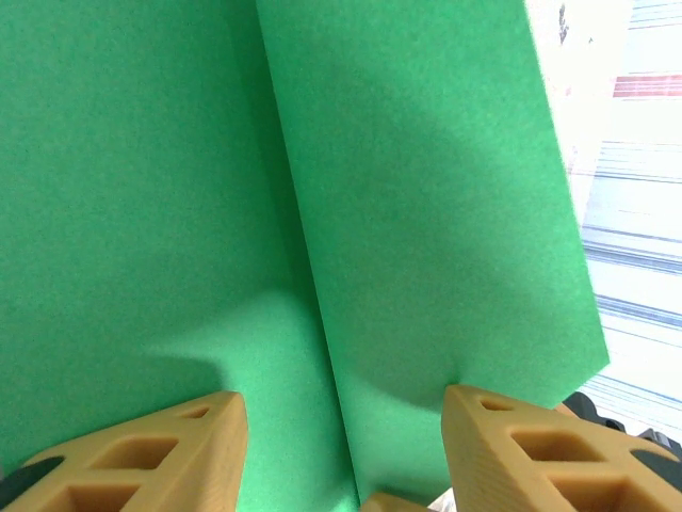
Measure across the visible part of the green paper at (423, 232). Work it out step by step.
True size ≈ 5.1 cm
Edge pixels: (310, 256), (569, 202)
Size in pixels = sqrt((569 - 310)^2 + (256 - 202)^2) = 265 px
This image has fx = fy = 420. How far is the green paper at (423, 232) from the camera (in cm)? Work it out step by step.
Depth = focal length * true size / size in pixels = 420 * 5.1 / 265 = 8.1 cm
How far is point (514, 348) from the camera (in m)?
0.090
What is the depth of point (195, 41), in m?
0.073
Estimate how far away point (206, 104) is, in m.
0.077
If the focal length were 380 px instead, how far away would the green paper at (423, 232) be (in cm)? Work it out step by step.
Depth = focal length * true size / size in pixels = 380 * 5.1 / 265 = 7.3 cm
